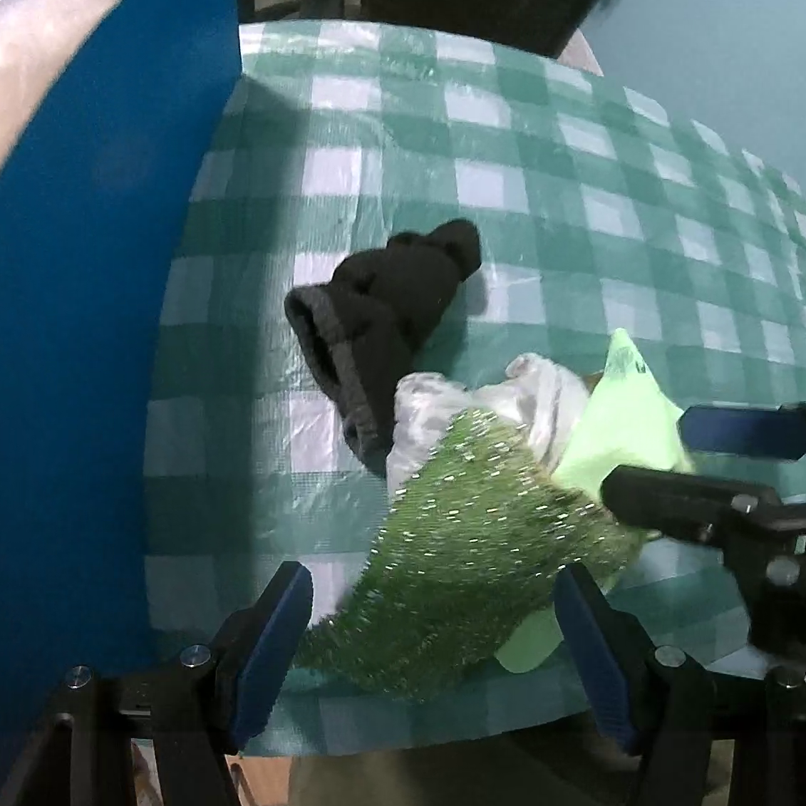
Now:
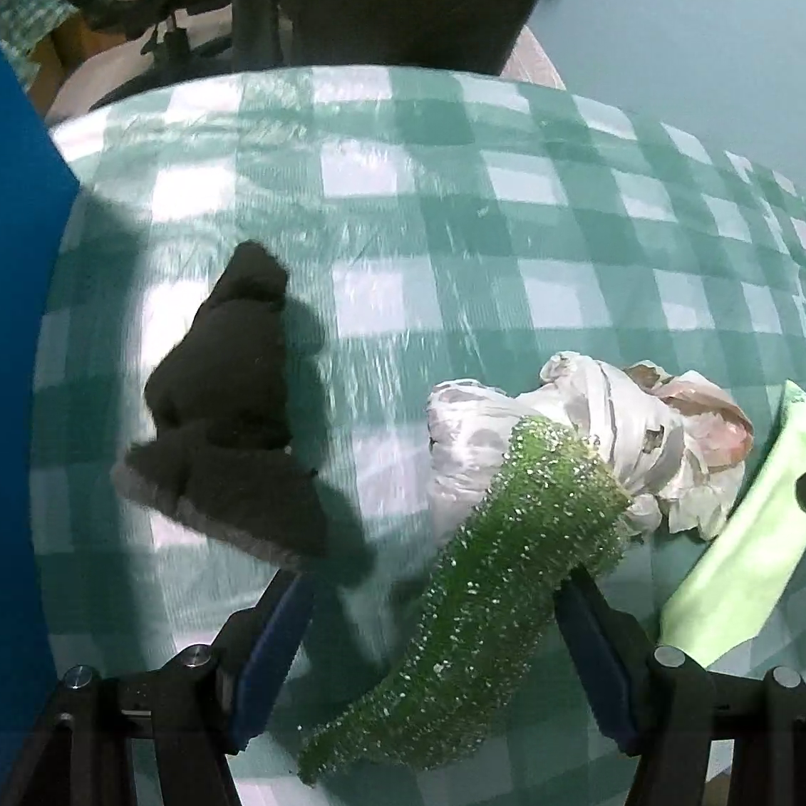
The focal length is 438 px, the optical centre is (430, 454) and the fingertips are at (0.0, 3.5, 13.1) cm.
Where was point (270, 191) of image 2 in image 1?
[406, 106]
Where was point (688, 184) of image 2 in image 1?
[707, 165]
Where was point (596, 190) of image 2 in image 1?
[637, 154]
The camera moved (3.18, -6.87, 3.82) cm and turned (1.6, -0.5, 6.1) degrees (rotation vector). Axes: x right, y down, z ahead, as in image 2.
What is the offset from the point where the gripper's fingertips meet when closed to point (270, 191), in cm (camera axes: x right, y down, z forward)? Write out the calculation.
Match in image 1: (406, 106)
Lens distortion: too large to triangulate
Estimated depth ~ 13.4 cm
Right of the camera ~ -6.0 cm
Down from the camera ~ -9.8 cm
Offset = (right, down, depth) - fingertips = (-6.0, -9.8, 13.4) - (0.0, 3.5, 13.1) = (-6.0, -13.3, 0.3) cm
Is that point where the fingertips would close? no
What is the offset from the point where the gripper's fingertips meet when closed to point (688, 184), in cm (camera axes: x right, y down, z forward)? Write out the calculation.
Match in image 1: (707, 165)
Lens distortion: too large to triangulate
Estimated depth ~ 18.3 cm
Right of the camera ~ 14.7 cm
Down from the camera ~ -15.4 cm
Offset = (right, down, depth) - fingertips = (14.7, -15.4, 18.3) - (0.0, 3.5, 13.1) = (14.7, -18.9, 5.2) cm
Is that point where the fingertips would close? no
